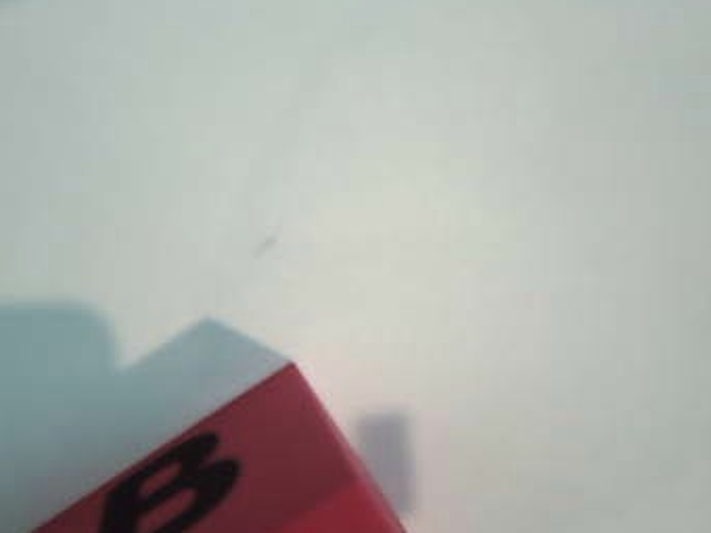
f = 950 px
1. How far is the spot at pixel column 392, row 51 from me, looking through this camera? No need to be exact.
Approximately 0.15 metres.
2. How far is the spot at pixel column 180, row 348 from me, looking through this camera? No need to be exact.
Approximately 0.15 metres.
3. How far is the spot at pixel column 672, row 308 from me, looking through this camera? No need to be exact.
Approximately 0.16 metres.
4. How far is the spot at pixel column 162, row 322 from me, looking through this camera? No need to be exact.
Approximately 0.15 metres.
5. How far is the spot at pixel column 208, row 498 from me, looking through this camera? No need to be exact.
Approximately 0.12 metres.
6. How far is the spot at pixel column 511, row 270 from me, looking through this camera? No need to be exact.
Approximately 0.16 metres.
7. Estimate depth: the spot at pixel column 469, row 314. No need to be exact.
Around 0.16 metres.
